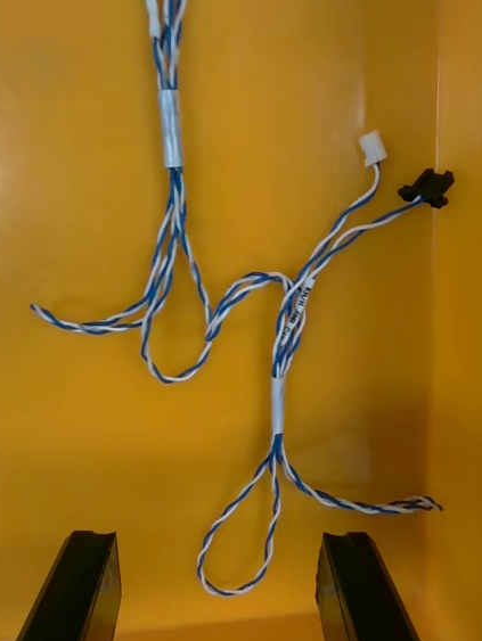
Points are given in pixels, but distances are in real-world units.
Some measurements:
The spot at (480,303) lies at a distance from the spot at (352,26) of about 3.3 in.
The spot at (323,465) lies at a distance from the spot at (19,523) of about 4.3 in.
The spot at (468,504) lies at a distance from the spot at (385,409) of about 1.5 in.
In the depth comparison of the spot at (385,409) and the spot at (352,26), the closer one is the spot at (352,26).
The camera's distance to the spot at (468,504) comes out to 5.5 in.
